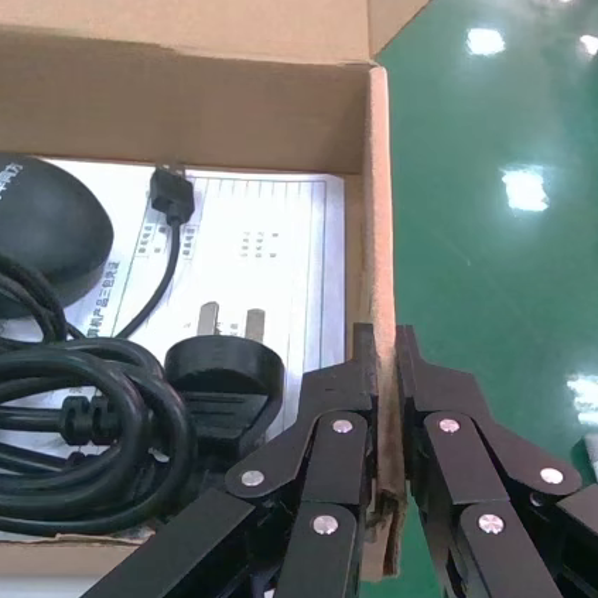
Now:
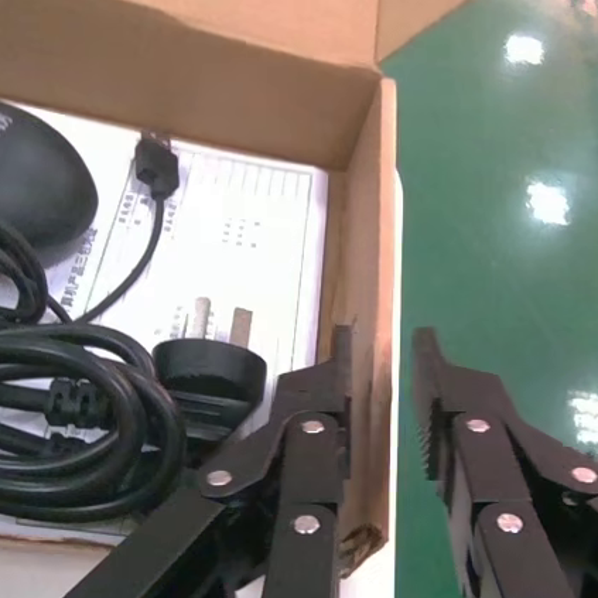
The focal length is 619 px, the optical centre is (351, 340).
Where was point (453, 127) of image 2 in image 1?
[416, 130]
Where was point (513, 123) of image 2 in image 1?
[476, 119]
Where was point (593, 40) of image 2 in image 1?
[549, 28]
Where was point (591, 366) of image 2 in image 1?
[576, 351]
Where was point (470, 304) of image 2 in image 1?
[451, 304]
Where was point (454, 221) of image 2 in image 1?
[427, 223]
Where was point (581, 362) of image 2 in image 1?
[566, 347]
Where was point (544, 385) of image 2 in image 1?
[529, 374]
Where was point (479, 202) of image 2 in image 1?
[450, 202]
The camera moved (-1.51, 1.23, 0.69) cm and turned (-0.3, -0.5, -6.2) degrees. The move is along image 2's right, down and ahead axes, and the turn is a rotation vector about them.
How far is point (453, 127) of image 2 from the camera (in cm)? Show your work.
In image 1: (416, 130)
Lens distortion: small
With the camera's turn undone = (416, 130) rotated by (0.3, 0.5, 6.2) degrees = (444, 135)
Shift in x = 444 - 453 = -9 px, too small to triangulate
Depth ≈ 120.9 cm
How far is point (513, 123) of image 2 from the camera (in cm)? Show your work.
In image 1: (476, 119)
Lens distortion: small
With the camera's turn undone = (476, 119) rotated by (0.3, 0.5, 6.2) degrees = (505, 130)
Shift in x = 505 - 513 = -8 px, too small to triangulate
Depth ≈ 126.5 cm
